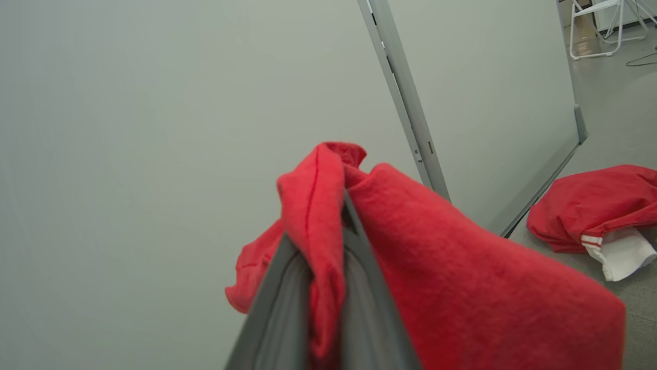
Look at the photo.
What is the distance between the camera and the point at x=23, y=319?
0.342 meters.
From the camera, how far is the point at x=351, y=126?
0.634 meters.
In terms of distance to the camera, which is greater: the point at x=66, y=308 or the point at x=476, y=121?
The point at x=476, y=121.
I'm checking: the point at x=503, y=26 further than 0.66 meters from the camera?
Yes.
